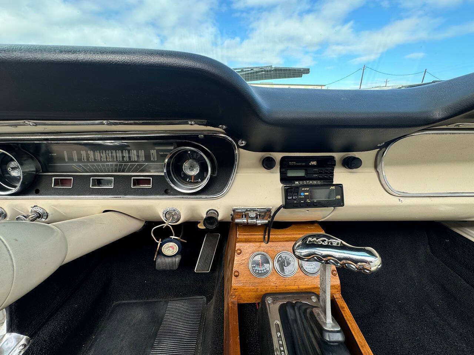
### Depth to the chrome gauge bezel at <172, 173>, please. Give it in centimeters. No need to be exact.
Approx. 51 cm.

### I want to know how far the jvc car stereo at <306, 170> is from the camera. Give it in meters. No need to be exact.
Approx. 0.50 m.

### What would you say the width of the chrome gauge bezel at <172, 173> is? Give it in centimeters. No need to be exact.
Approx. 9 cm.

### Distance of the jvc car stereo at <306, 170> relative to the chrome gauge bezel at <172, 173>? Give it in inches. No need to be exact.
Approx. 11 in.

